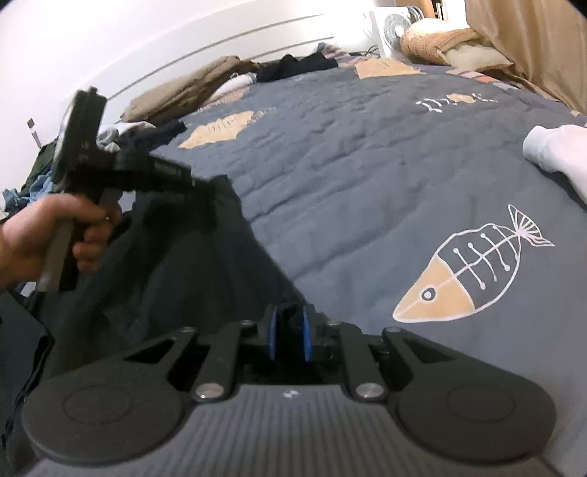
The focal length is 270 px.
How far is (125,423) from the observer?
0.04m

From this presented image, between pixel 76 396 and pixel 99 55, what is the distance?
1908 mm

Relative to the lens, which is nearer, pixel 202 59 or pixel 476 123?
pixel 476 123

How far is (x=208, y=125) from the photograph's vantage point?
2.332 feet

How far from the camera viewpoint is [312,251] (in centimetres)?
20.9

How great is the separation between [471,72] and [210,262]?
2.650 ft

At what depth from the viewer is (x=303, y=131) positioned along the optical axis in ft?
1.31

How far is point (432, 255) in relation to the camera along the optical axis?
0.535 ft

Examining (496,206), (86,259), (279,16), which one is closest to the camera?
(496,206)

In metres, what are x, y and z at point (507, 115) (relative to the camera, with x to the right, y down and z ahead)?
(0.334, -0.201, 0.281)

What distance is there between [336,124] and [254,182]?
0.17 m

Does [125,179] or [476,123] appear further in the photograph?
[476,123]

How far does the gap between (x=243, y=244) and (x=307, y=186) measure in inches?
3.88

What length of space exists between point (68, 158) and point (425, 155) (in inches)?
13.34

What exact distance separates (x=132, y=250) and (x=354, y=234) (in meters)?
0.22

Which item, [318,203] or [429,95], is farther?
[429,95]

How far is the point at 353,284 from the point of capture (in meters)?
0.17

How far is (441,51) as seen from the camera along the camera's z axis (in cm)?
84.1

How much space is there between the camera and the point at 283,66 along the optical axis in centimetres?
100.2

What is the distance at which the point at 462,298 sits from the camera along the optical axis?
13.3 centimetres

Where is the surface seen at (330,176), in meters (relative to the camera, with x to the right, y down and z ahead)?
(0.042, -0.074, 0.279)

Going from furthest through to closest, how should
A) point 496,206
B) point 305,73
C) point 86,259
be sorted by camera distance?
1. point 305,73
2. point 86,259
3. point 496,206

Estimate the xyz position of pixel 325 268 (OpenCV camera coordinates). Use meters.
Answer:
(0.025, 0.015, 0.192)
